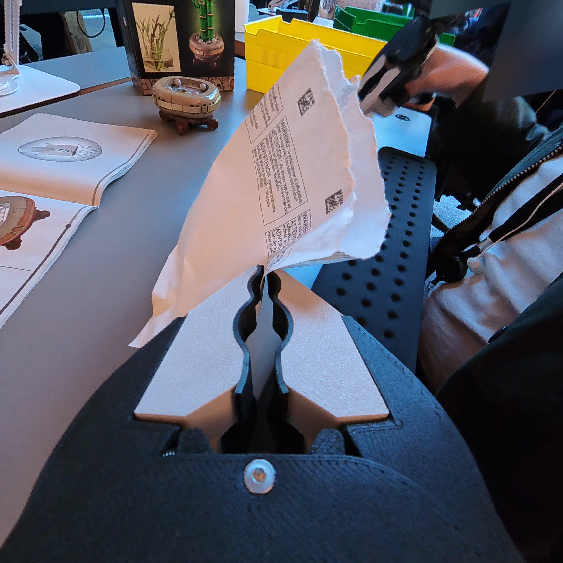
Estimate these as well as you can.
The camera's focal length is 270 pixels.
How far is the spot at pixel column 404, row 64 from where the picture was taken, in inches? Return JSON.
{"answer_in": 16.9}
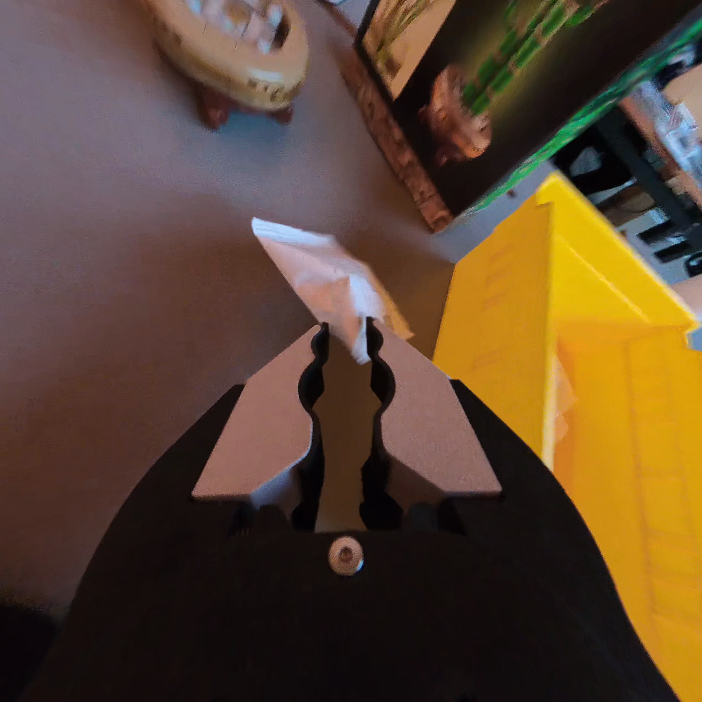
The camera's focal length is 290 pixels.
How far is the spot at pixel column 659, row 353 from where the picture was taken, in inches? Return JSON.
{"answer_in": 10.9}
